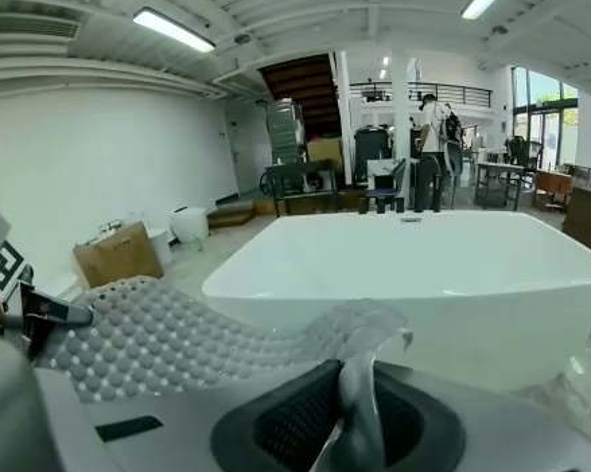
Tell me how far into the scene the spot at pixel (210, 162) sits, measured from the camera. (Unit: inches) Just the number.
159.7

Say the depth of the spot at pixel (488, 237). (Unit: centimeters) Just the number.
69.0

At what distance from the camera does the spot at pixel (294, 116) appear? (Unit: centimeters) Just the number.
328.9

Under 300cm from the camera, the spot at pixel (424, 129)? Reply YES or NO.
YES

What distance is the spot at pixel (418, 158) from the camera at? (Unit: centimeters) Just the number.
253.5

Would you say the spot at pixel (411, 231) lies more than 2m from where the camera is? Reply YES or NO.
NO

